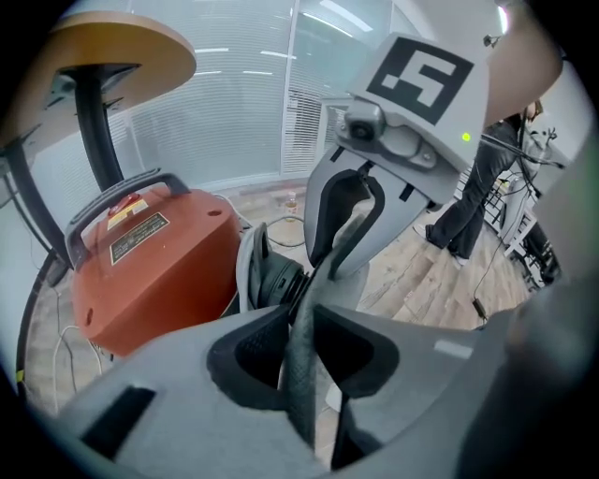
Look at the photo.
Query: How far does the black round inlet located at (272, 282) lie from the point of view of this shot in centimeters? Number only.
Result: 11.4
Query: Depth of the spot at (278, 272) from the viewer in centimeters? Number only.
Result: 11.9
Query: The spot at (195, 196) closer than 20 cm to the lens?
Result: Yes.
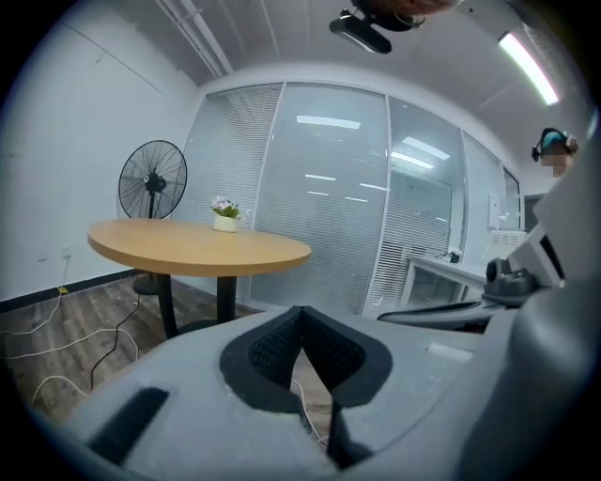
Query: How far does the round wooden table located at (196, 245) lie from the point of view of this shot in centimeters? Number only.
Result: 32.3
Query: Depth of the spot at (422, 300) from the viewer in centimeters? Number only.
Result: 110.0
Query: The spot at (239, 296) closer than 55 cm to the lens?
Result: No.
